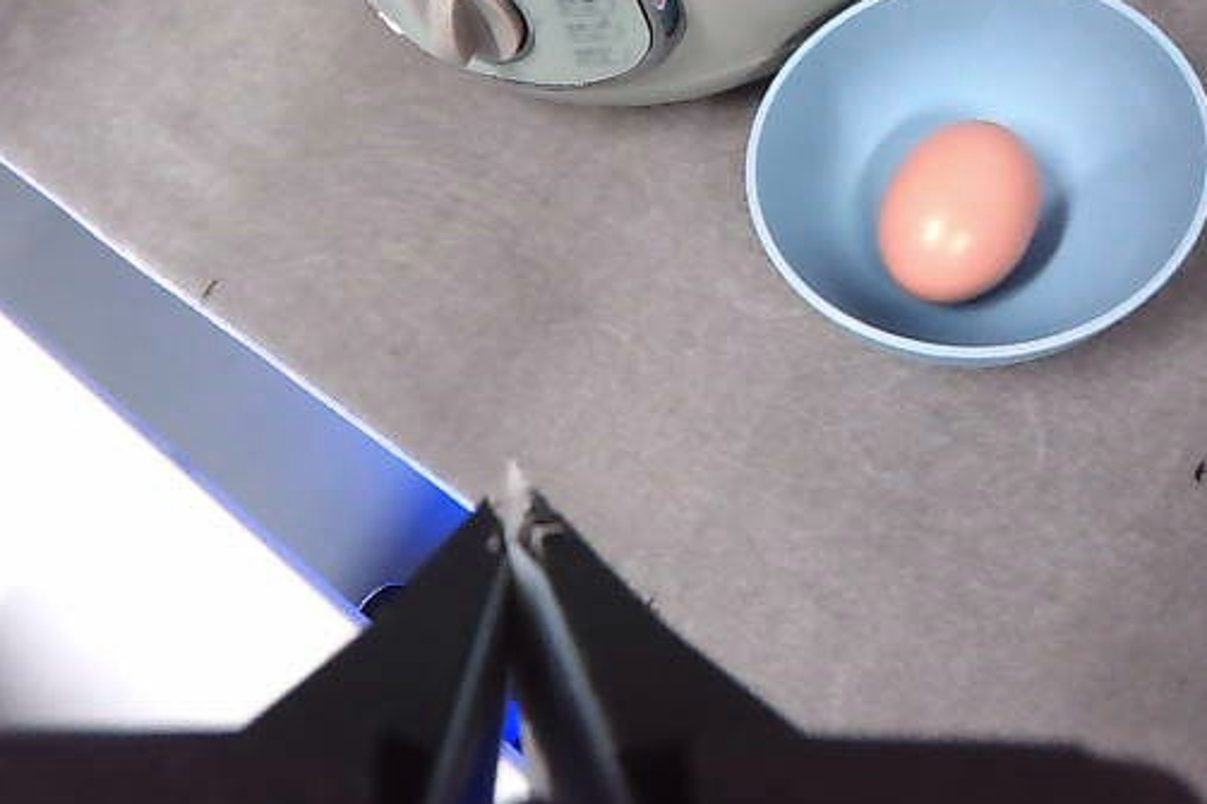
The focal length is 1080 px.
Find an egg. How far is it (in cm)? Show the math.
Position in the image: (958, 212)
Endpoints: (917, 297), (1003, 125)
Apparent size = √((1003 - 917)² + (297 - 125)²) = 192 px
True size ≈ 5.6 cm
Depth = focal length · true size / apparent size = 1080 · 5.6 / 192 = 31.5 cm
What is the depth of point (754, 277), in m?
0.37
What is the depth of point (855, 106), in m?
0.35
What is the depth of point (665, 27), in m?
0.33
